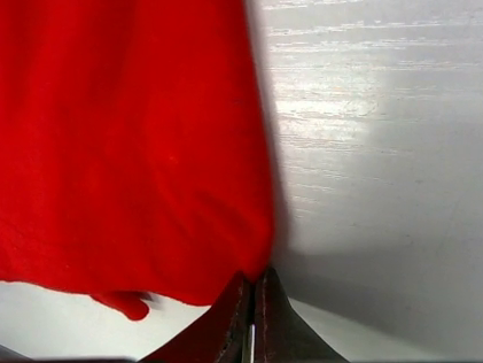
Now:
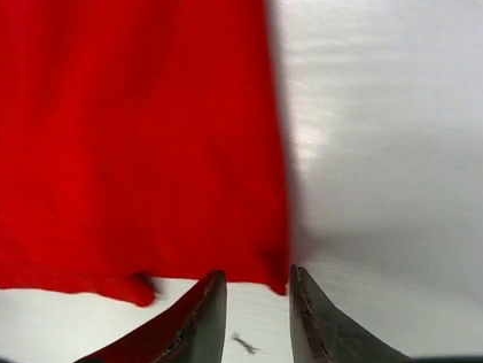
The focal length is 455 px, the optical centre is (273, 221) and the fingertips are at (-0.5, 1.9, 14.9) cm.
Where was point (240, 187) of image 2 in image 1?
[222, 199]
